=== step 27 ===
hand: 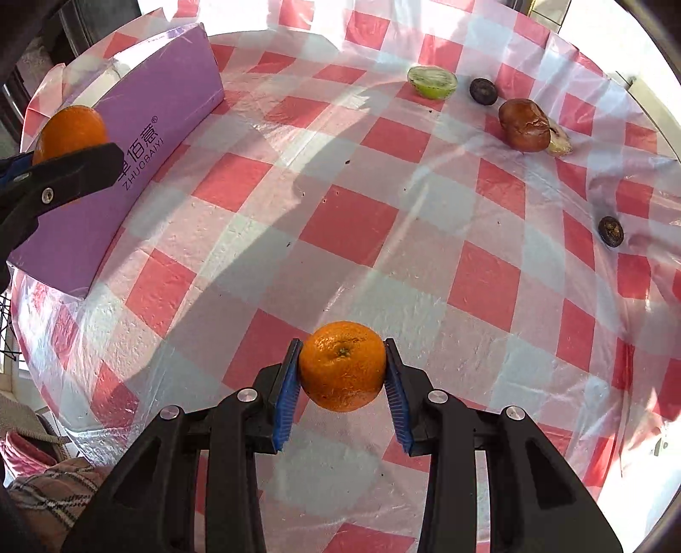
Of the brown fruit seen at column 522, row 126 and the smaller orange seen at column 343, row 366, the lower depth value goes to the smaller orange.
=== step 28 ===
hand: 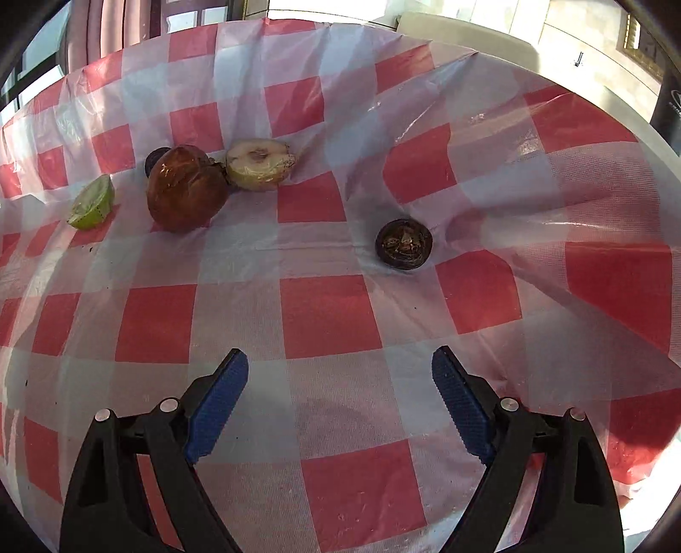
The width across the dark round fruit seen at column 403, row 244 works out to 39 millimetres.
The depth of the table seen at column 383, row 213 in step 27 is 191 millimetres.
